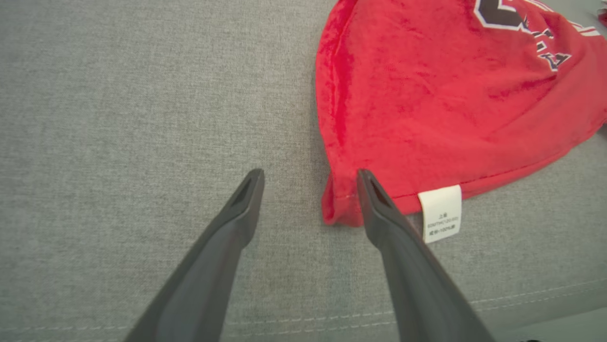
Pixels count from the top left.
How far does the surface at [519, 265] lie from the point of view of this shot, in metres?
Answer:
I'd say 0.139 metres.
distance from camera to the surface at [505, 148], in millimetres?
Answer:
I'd estimate 154 millimetres.
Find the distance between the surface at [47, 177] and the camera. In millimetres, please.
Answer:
The surface at [47, 177] sits about 109 millimetres away.
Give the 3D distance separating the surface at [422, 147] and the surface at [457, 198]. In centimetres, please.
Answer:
Best guess: 3.7 centimetres.
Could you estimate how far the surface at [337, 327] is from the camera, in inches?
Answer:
Maybe 4.4 inches.
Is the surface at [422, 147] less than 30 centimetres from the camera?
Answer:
yes
